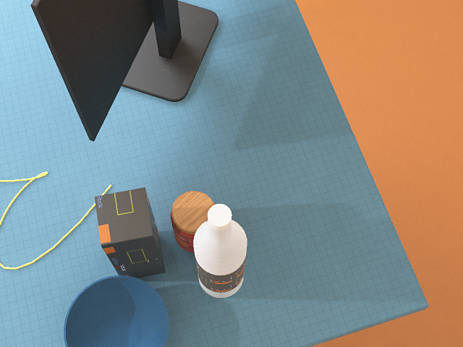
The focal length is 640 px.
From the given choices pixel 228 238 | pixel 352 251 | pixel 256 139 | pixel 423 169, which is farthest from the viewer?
pixel 423 169

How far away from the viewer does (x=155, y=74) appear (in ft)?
3.972

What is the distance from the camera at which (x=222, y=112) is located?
3.908ft

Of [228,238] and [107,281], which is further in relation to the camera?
[107,281]

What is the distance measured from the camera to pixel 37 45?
124.7 centimetres

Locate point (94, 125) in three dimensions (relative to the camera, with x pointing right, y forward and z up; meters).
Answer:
(-0.219, 1.015, 0.077)

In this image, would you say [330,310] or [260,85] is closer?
[330,310]

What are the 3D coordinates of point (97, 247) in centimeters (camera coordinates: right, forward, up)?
(-22.9, 108.4, -12.7)

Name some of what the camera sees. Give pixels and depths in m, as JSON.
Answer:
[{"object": "jar", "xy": [189, 217], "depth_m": 0.991}]

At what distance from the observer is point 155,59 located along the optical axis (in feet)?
4.017

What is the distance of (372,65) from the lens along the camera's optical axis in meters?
2.079

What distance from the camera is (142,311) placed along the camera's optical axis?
1034 millimetres

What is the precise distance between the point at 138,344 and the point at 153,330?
32 mm

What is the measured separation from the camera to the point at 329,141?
1.169 metres

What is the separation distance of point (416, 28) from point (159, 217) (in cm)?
139.4

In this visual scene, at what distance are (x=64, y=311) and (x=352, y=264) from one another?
48.5 centimetres

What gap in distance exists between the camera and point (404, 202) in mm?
1889

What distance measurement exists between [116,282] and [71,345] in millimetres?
117
